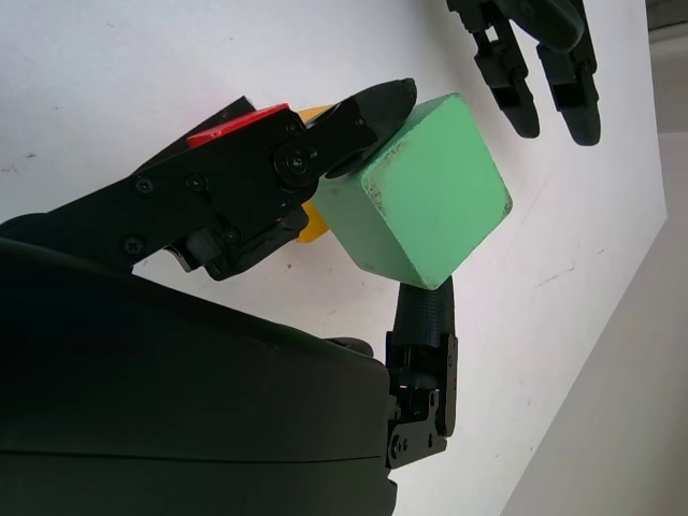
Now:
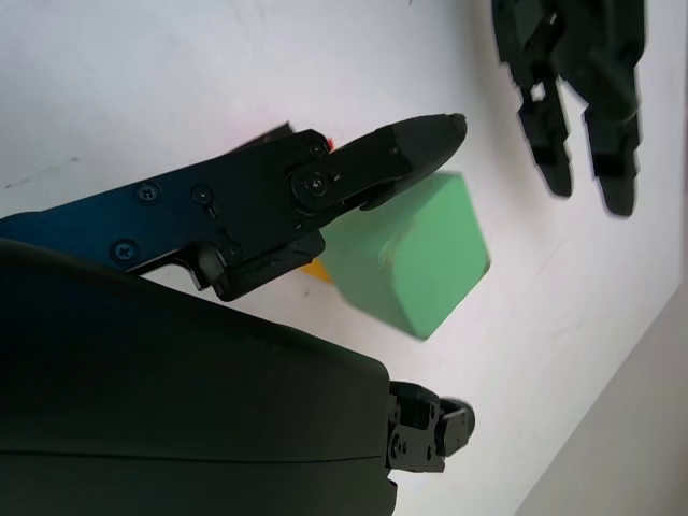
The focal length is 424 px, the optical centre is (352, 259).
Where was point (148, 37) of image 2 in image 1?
[92, 19]
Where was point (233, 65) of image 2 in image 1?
[183, 39]
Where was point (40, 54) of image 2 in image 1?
out of view
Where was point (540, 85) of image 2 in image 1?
[492, 26]
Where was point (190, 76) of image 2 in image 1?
[142, 56]
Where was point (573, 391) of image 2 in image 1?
[575, 330]
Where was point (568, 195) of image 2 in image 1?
[536, 134]
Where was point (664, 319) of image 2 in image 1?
[656, 249]
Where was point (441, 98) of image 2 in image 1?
[399, 51]
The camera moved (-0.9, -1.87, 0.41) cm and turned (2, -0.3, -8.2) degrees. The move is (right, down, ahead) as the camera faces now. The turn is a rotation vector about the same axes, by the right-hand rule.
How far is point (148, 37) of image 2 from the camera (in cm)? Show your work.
Match in image 1: (92, 19)
Lens distortion: small
Without the rotation = (92, 19) rotated by (-2, 0.3, 8.2) degrees = (135, 5)
Parallax in y = 5 - 37 = -32 px
Pixels from centre = 5 - 259 = -254 px
Depth = (focal length · move down - pixels from centre · move ahead) / parallax = (424 · (-1.87) - (-254) · 0.41) / (-32) = (-792.88 - (-104.14)) / (-32) = -688.74 / (-32) = 21.5 cm
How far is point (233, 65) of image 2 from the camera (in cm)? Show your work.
Match in image 1: (183, 39)
Lens distortion: small
Without the rotation = (183, 39) rotated by (-2, 0.3, 8.2) degrees = (220, 37)
Parallax in y = 37 - 65 = -28 px
Pixels from centre = 37 - 259 = -222 px
Depth = (focal length · move down - pixels from centre · move ahead) / parallax = (424 · (-1.87) - (-222) · 0.41) / (-28) = (-792.88 - (-91.02)) / (-28) = -701.86 / (-28) = 25.1 cm
